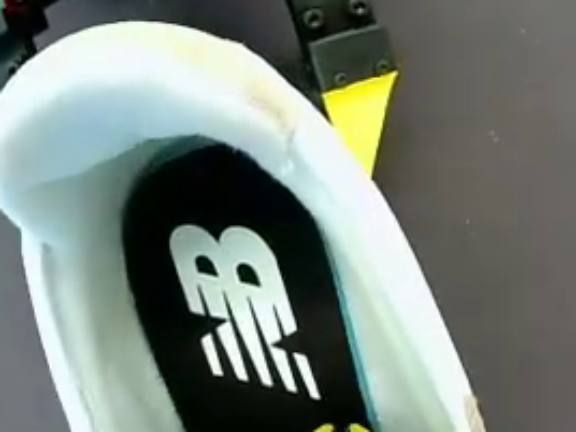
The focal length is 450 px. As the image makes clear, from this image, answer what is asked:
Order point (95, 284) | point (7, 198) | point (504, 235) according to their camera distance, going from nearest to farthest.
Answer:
1. point (7, 198)
2. point (95, 284)
3. point (504, 235)

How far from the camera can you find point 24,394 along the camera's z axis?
17.7cm

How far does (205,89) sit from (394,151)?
0.11 meters

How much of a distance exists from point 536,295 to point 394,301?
108 mm

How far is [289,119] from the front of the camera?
71mm

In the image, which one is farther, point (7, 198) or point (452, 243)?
point (452, 243)

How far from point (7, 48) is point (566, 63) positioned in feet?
0.67

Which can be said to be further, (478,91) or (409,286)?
(478,91)

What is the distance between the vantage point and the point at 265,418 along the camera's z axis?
11.7 centimetres

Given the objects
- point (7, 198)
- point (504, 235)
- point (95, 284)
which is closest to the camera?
point (7, 198)

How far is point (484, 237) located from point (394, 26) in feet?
0.30

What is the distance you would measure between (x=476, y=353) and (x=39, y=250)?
14.9cm

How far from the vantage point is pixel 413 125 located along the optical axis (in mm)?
164

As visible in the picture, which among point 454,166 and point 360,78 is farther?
point 454,166

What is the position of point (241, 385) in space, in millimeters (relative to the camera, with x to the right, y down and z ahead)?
(-14, 47, 120)

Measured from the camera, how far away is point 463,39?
0.539 feet

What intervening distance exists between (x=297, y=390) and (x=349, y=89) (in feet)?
0.26

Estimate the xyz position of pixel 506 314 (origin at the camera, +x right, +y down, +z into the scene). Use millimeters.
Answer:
(83, 37, 155)

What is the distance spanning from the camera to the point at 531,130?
15.8 cm

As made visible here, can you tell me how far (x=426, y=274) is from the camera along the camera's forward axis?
160mm

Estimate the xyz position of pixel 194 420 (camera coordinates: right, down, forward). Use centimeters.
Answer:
(-2.9, 5.9, 12.2)

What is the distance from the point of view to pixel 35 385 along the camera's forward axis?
0.18 m

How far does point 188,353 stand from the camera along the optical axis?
12.2 cm
